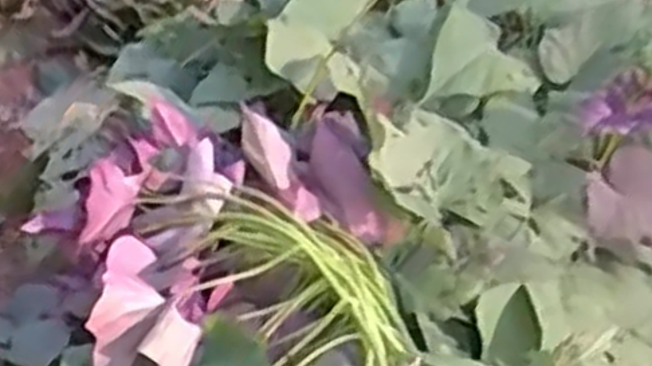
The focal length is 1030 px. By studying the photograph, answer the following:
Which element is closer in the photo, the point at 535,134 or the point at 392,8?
the point at 535,134

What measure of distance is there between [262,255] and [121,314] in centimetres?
11.9

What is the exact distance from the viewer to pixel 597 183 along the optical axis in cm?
91.1

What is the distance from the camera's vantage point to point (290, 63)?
3.223 ft

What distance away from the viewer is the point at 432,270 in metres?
0.832

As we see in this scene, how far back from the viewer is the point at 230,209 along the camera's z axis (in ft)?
2.722

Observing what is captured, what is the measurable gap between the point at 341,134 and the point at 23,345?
13.39 inches

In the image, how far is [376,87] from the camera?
1063 mm

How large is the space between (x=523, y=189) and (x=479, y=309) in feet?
0.424

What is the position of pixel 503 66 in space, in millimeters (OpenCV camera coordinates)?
(170, -112, 1003)

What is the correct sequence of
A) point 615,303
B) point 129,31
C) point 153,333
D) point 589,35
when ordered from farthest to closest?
point 129,31, point 589,35, point 615,303, point 153,333

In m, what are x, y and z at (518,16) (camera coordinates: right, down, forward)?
(0.203, -0.175, 1.104)

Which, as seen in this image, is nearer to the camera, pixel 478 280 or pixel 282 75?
pixel 478 280

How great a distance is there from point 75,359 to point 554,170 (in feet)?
1.468

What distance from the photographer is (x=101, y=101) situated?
1104 mm

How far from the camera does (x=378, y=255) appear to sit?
90.5 cm

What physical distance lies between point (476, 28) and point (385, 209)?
0.258 m

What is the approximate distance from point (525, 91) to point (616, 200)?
0.143 m

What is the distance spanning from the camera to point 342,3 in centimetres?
111.1

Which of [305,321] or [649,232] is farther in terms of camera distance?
[649,232]

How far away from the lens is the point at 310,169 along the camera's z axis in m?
0.916

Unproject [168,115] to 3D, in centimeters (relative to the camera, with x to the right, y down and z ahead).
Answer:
(-13.9, -5.9, 90.6)

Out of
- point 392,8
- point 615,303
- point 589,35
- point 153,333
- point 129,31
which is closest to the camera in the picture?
point 153,333
